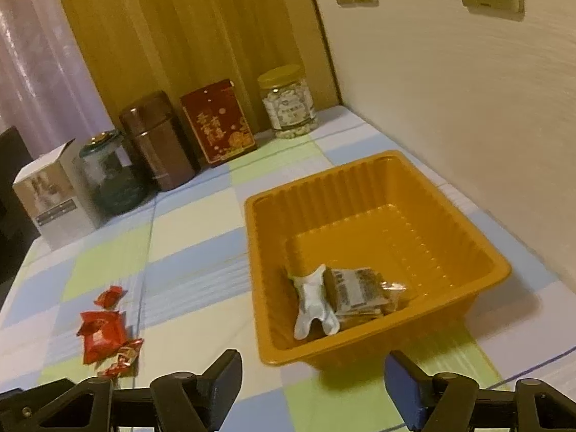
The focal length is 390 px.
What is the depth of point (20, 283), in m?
0.664
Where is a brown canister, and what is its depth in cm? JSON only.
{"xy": [150, 123], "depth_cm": 67.1}
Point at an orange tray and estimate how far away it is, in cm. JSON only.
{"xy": [375, 213], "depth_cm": 49.8}
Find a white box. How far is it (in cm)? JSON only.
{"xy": [51, 188], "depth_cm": 63.9}
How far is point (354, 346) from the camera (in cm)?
30.8
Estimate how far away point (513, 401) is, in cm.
7.8
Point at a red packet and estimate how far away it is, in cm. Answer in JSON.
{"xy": [102, 331], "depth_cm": 43.7}
